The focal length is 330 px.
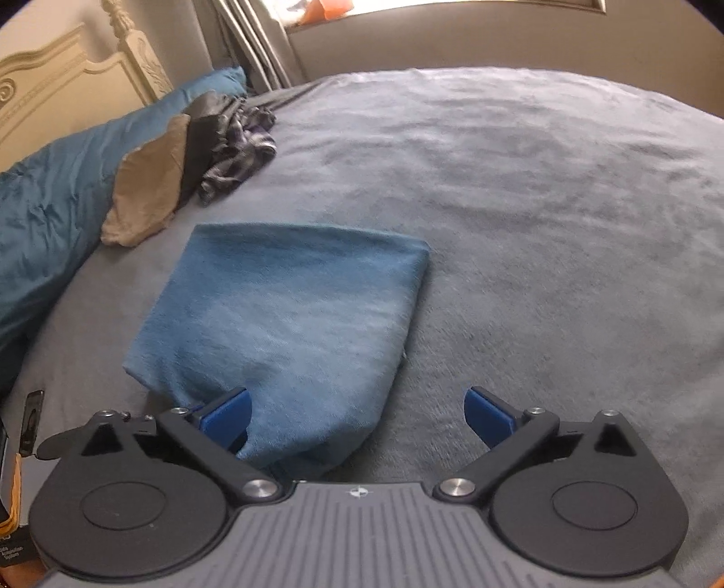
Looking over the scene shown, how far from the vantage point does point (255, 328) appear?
24.8 cm

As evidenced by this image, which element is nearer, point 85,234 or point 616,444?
point 616,444

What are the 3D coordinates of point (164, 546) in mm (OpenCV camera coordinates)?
(-31, 38, 37)

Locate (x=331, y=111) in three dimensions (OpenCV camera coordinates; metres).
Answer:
(-0.053, -0.392, 0.581)

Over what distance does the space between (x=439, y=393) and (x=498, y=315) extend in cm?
7.5

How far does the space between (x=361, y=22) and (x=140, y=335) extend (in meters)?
1.532

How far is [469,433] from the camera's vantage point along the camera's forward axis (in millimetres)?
196

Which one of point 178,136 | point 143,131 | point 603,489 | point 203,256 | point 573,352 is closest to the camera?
point 603,489

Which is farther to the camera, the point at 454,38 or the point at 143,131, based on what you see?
the point at 454,38

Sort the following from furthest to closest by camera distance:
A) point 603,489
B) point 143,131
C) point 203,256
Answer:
point 143,131
point 203,256
point 603,489

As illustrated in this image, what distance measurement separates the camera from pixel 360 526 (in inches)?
1.92

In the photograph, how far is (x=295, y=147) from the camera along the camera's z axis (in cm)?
50.6

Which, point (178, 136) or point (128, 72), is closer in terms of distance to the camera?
point (178, 136)

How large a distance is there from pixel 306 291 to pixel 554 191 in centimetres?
27.0

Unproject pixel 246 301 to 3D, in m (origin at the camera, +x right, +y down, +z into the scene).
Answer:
(-0.090, -0.007, 0.264)

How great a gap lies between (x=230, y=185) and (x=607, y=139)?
22.74 inches

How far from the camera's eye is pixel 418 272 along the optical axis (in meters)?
0.265

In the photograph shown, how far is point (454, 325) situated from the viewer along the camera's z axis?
243 mm

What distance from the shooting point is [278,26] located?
3.756ft

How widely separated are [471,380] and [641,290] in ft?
0.559

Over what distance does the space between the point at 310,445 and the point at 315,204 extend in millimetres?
280

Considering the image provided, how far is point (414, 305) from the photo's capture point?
263 mm

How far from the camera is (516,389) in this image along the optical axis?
20.1 cm
